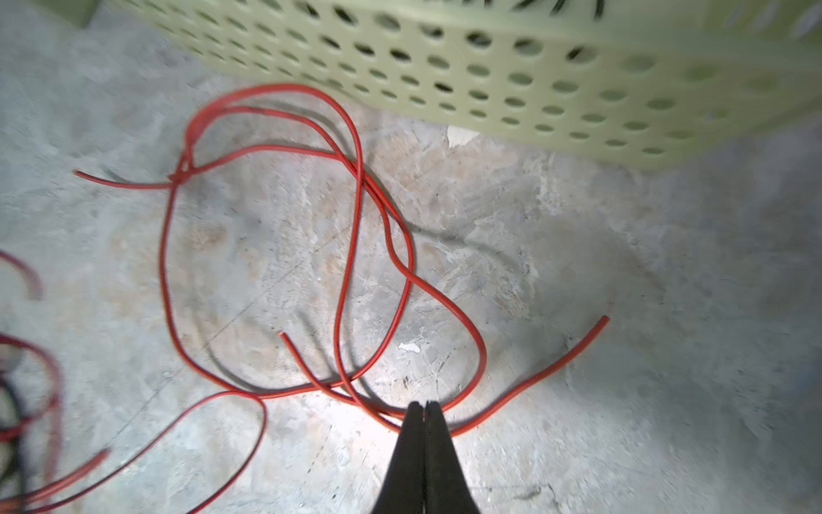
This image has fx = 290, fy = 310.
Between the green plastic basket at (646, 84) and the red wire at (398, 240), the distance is 0.118 m.
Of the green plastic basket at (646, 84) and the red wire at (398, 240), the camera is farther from the red wire.
